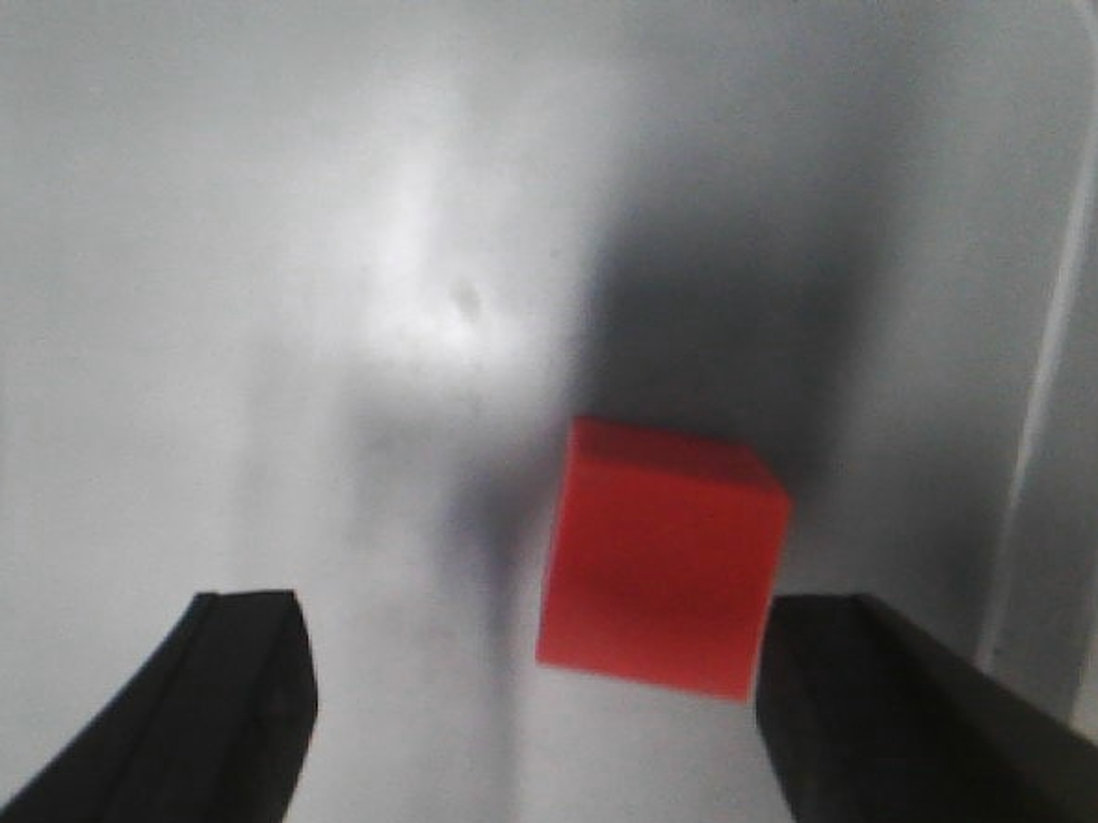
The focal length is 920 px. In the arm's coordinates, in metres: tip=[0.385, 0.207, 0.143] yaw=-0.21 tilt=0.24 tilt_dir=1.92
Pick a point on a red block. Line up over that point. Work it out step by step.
Red block: pixel (671, 519)
Spot straight below the gripper: (545, 558)
Gap right in the image ≈ 0.021 m
Gap up in the image ≈ 0.008 m
Image right, in the arm's axes = (cos(yaw), sin(yaw)) = (cos(-0.21), sin(-0.21)) = (0.978, -0.208)
Image up, in the arm's axes = (-sin(yaw), cos(yaw)) = (0.208, 0.978)
Move = gap right × image right + gap up × image up = 0.021 × (0.978, -0.208) + 0.008 × (0.208, 0.978) = (0.022, 0.003) m
Goal = tip + move = (0.385, 0.207) + (0.022, 0.003) = (0.407, 0.210) m
Length of the move = √(0.022² + 0.003²) = 0.022 m
Lined up to begin with (within 0.02 m)? 0.022 ≥ 0.02, so no
